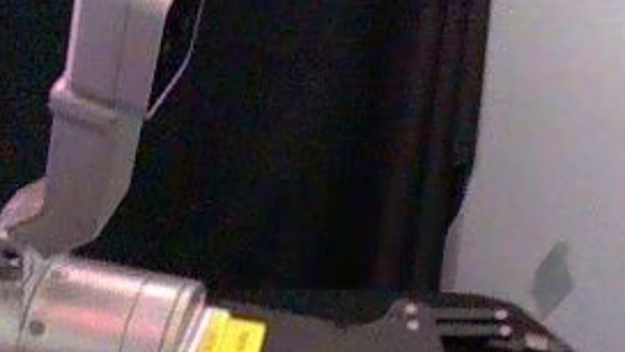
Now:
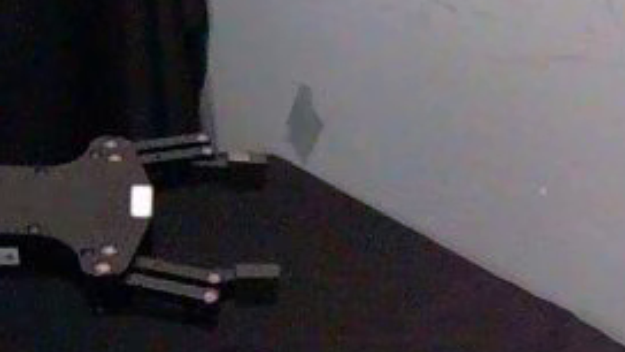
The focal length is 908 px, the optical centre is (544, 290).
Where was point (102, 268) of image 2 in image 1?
out of view
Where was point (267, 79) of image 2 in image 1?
[523, 229]
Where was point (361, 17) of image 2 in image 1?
out of view
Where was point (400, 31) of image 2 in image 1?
out of view
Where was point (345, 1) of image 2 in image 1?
out of view
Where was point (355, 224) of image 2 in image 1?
out of view
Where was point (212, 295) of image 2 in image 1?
out of view
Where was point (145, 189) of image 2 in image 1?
out of view
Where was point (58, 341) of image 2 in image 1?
out of view
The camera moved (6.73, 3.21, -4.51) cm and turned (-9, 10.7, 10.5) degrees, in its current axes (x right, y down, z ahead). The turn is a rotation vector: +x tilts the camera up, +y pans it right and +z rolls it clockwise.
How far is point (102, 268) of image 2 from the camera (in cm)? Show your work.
Match in image 1: out of view, so can't triangulate
Estimated depth ≈ 35.7 cm
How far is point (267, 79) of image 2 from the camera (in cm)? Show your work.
Match in image 1: (523, 229)
Lens distortion: small
Without the rotation = (523, 229) rotated by (9, -10.7, -10.5) degrees = (324, 101)
Disparity in x = 324 − 267 = 57 px
Pixels from centre = 324 − 544 = -220 px
Depth = (focal length × move right − pixels from centre × move ahead) / disparity = (908 × 6.73 − (-220) × (-4.51)) / 57 = (6110.84 − 992.2) / 57 = 5118.64 / 57 = 89.8 cm
